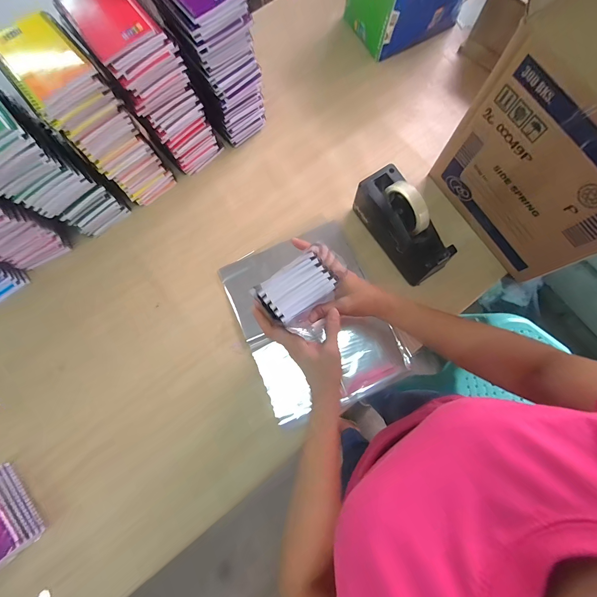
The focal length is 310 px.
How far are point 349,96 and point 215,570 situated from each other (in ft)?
6.445

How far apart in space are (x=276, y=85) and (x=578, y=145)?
2.136ft

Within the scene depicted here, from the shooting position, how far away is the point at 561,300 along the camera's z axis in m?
1.442

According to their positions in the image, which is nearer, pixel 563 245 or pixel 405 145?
pixel 563 245

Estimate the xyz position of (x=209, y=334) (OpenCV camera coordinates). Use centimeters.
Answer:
(-16.7, 6.7, 58.6)

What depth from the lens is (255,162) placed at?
0.660 metres

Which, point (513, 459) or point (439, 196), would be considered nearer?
point (513, 459)

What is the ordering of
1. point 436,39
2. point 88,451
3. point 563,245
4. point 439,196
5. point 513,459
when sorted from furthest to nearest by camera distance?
point 436,39
point 439,196
point 88,451
point 563,245
point 513,459

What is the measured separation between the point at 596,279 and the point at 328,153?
4.267 feet

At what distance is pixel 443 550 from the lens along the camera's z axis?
0.181 meters

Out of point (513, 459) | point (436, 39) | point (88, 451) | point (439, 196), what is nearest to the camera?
point (513, 459)

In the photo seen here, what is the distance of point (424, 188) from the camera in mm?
657

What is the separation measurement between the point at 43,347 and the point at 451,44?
1.116m

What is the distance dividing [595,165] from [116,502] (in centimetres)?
85.5

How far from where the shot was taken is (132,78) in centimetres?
42.7

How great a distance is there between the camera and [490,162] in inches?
19.32

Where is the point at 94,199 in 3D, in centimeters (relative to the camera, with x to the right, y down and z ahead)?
(-38.0, -18.6, 57.8)

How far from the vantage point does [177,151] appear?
1.924 feet

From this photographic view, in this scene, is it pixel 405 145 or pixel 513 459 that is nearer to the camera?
pixel 513 459

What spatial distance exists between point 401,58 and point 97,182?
0.747m

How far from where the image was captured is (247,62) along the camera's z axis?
525mm

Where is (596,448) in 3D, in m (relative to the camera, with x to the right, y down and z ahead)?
(0.174, 0.087, 0.178)

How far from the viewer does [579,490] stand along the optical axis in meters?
0.165
